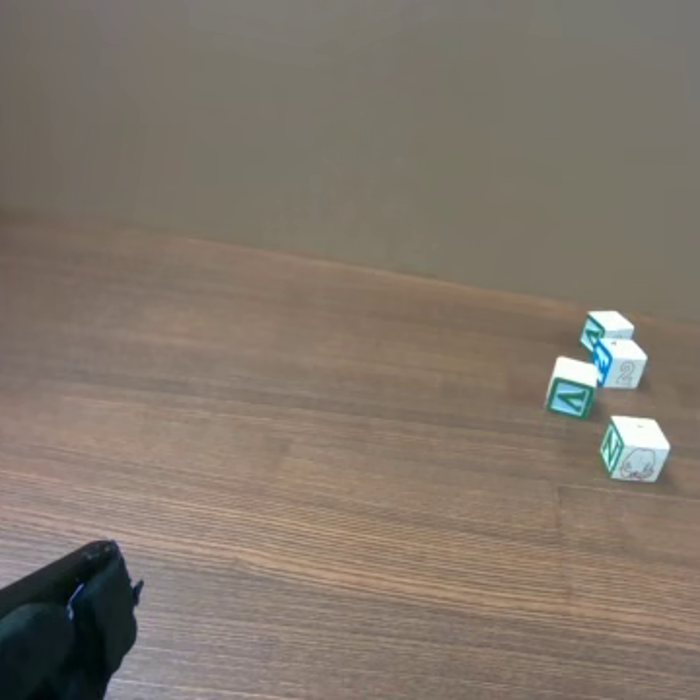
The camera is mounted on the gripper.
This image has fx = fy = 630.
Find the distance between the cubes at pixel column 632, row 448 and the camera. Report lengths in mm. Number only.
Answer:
382
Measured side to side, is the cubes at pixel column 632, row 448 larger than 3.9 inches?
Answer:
no
